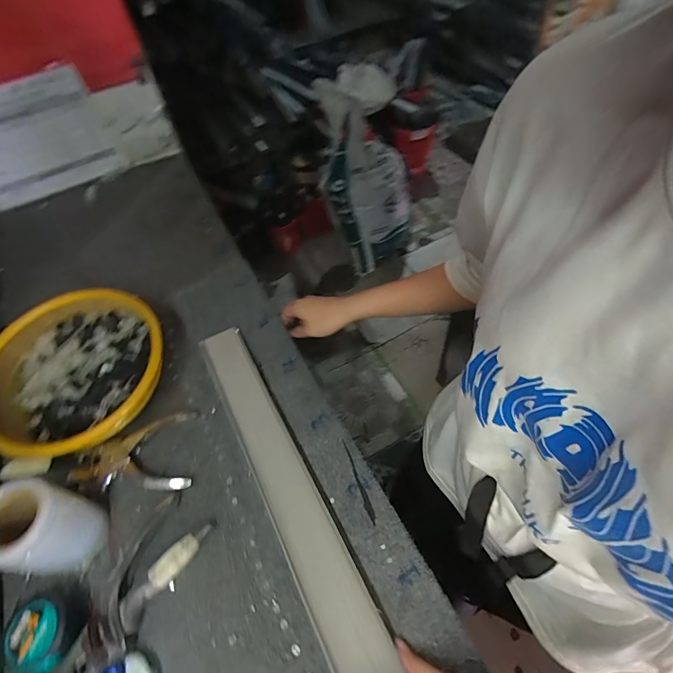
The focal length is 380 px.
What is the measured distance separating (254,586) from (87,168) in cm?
93.8

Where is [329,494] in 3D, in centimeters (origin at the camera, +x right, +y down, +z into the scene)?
(-0.9, 18.8, 45.7)

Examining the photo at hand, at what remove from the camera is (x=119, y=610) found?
38.2 cm

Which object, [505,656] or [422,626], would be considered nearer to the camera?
[422,626]

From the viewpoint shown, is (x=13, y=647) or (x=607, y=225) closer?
(x=607, y=225)

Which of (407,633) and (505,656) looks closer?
(407,633)

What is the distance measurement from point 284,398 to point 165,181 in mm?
685

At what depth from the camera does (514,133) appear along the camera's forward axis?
0.795ft

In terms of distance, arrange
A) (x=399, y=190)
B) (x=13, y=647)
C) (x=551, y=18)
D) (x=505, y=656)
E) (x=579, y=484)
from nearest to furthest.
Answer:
(x=579, y=484)
(x=13, y=647)
(x=551, y=18)
(x=505, y=656)
(x=399, y=190)

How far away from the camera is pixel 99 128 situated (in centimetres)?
84.1

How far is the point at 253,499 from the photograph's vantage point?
45.6 centimetres

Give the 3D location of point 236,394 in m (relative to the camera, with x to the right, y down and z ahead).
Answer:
(-0.138, 0.079, 0.526)

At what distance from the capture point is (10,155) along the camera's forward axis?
31.91 inches

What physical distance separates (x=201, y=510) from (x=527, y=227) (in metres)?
0.443

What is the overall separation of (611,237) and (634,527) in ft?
0.502

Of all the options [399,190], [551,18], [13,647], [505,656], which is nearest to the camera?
[13,647]

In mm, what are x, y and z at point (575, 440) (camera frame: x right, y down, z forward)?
(159, 69, 255)

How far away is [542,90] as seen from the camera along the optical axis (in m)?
0.229

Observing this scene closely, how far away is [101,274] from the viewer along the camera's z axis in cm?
77.0

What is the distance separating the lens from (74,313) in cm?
57.5

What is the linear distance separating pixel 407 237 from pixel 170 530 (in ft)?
5.630

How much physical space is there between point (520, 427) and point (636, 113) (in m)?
0.212

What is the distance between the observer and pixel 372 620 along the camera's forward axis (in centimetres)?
37.1
